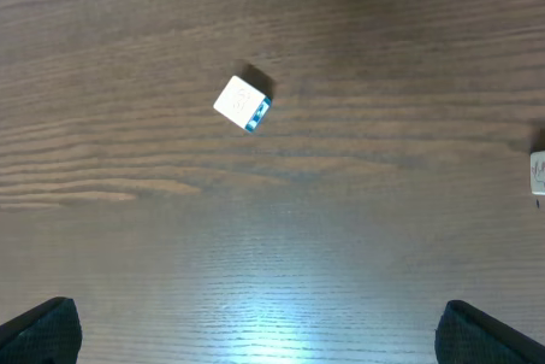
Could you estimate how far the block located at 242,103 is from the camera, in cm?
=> 29.6
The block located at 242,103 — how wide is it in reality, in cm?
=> 3.7
